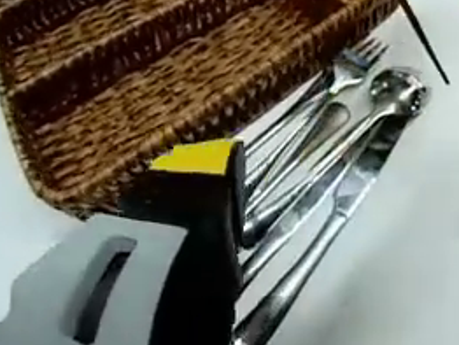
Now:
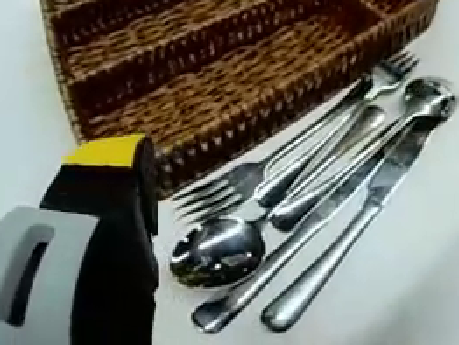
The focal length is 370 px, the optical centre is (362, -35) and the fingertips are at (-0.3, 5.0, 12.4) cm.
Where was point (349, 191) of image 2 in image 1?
[313, 201]
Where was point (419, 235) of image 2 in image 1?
[390, 248]
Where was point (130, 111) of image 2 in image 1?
[77, 118]
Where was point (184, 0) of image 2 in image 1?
out of view
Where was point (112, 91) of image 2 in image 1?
[56, 98]
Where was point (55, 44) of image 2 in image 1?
out of view
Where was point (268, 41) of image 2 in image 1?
[221, 31]
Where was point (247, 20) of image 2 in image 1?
[196, 9]
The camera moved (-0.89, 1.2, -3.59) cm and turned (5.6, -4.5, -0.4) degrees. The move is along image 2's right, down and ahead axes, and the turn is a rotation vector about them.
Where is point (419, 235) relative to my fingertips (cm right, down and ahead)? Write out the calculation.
Same point in image 1: (390, 248)
Lens distortion: too large to triangulate
Depth ≈ 19.5 cm
Right of the camera ≈ 3.8 cm
Down from the camera ≈ 17.9 cm
Offset = (right, down, depth) - fingertips = (3.8, 17.9, 19.5) - (-0.3, 5.0, 12.4) = (4.1, 12.9, 7.1) cm
Between the fingers? no
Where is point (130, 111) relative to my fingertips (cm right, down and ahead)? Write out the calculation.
Same point in image 1: (77, 118)
Lens distortion: too large to triangulate
Depth ≈ 22.0 cm
Right of the camera ≈ -17.2 cm
Down from the camera ≈ 10.8 cm
Offset = (right, down, depth) - fingertips = (-17.2, 10.8, 22.0) - (-0.3, 5.0, 12.4) = (-16.9, 5.8, 9.6) cm
Between the fingers? no
